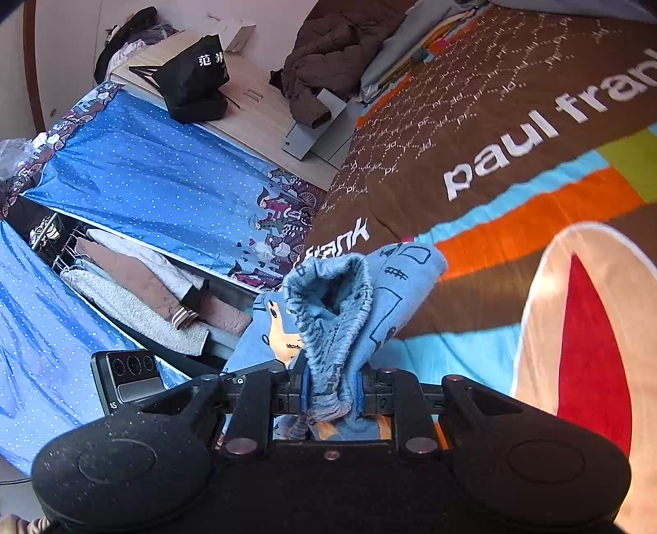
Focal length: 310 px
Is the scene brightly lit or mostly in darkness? Brightly lit
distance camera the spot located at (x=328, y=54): About 108.3 cm.
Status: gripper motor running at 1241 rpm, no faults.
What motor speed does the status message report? 1241 rpm
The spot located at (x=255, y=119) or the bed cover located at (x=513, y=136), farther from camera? The spot located at (x=255, y=119).
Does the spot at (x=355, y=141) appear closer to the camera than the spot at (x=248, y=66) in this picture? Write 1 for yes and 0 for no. 1
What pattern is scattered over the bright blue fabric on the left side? It is scattered with small white dots.
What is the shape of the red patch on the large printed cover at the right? It is a tall, narrow shape that tapers to a point at the top.
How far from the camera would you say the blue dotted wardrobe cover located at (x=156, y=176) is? About 102.4 cm.
